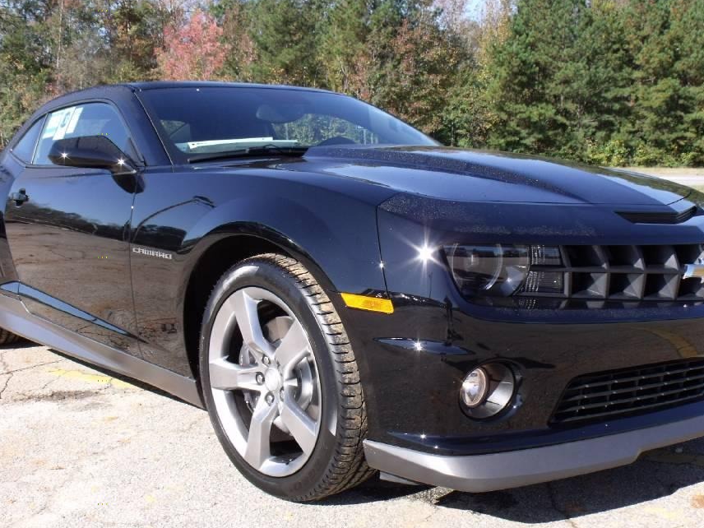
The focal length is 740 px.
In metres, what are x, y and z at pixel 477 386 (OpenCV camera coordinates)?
(0.34, 0.33, 1.98)

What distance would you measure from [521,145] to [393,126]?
124 ft

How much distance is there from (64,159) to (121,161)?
1.15 ft

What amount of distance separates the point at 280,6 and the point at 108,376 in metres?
35.2

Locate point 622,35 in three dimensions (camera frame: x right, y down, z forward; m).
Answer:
(14.70, -12.41, 40.62)

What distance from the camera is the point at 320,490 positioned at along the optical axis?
2.20 metres

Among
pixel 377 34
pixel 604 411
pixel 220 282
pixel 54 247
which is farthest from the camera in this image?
pixel 377 34

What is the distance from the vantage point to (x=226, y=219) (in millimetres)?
2413

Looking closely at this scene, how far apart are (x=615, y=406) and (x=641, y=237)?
494 mm

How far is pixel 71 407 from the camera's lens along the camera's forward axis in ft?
10.9

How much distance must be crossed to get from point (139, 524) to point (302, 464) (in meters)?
0.53

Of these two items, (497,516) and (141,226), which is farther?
(141,226)

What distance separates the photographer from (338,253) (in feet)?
6.75

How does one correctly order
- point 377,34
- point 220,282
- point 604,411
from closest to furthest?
1. point 604,411
2. point 220,282
3. point 377,34

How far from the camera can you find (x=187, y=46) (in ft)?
90.2

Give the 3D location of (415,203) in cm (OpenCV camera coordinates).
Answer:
(17, -16, 203)

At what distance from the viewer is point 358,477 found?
217 cm

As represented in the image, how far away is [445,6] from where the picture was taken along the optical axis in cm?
4815

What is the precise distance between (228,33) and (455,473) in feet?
104

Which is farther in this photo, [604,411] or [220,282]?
[220,282]

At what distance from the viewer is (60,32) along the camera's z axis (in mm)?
42405

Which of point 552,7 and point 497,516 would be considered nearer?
point 497,516

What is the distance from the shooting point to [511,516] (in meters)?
2.23
